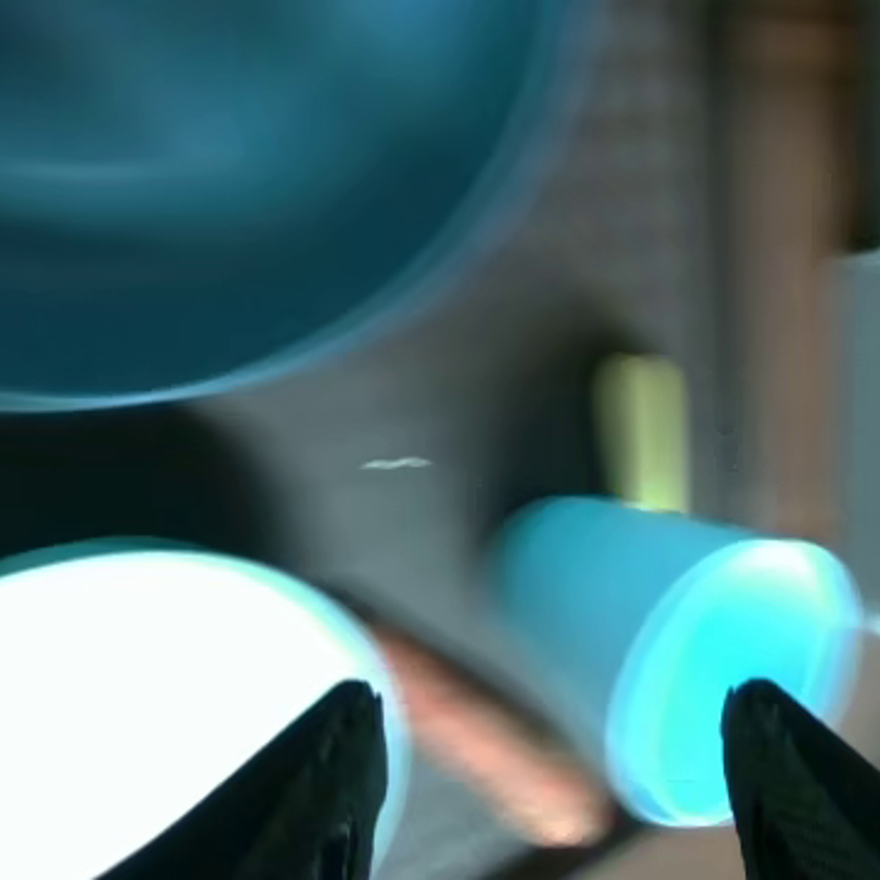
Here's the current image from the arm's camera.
the light blue cup @ [666, 607] lateral side vs the fingertips - Right
approach-axis distance from the jaw tips to the light blue cup @ [666, 607] - 3.0 in
